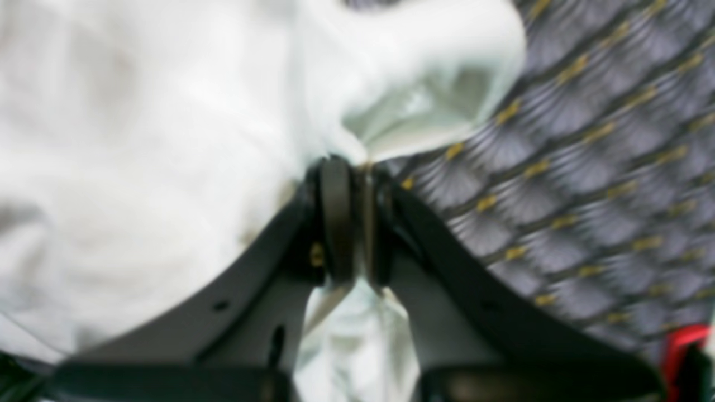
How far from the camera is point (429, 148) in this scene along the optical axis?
126 mm

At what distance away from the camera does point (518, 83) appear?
12.9 centimetres

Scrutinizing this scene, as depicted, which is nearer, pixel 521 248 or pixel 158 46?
pixel 158 46

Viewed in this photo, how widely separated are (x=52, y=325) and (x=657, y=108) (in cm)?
27.7

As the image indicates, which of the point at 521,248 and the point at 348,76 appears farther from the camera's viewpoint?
the point at 521,248

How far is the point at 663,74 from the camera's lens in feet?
0.431

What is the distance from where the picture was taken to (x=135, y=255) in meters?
0.132

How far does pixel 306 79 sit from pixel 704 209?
7.66 inches

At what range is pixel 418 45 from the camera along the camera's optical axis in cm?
11.3

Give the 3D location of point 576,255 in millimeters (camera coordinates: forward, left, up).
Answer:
(147, -105, -26)

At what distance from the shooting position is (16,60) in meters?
0.116

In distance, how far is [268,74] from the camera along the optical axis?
0.386 ft

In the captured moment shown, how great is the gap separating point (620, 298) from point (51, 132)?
0.881ft

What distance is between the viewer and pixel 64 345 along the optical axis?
0.128m

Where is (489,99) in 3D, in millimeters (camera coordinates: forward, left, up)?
(126, -54, 42)

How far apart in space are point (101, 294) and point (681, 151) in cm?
26.5
